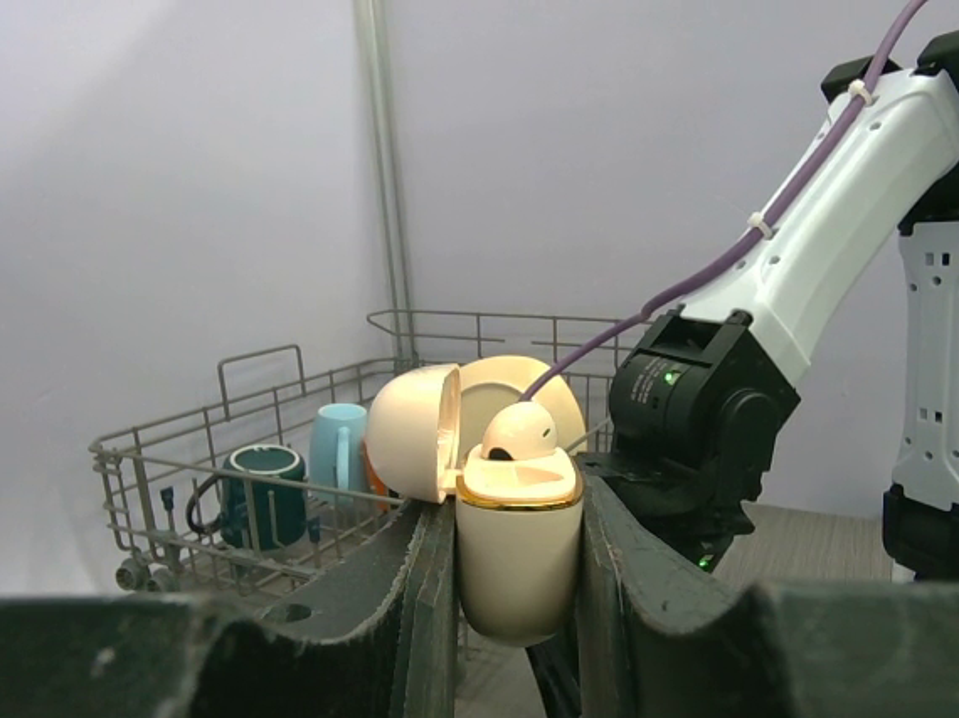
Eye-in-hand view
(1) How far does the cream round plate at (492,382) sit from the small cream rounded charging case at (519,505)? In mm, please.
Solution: 573 mm
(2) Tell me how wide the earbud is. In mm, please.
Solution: 15 mm
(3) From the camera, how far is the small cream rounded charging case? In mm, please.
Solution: 118 mm
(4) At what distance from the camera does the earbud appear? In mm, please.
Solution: 136 mm
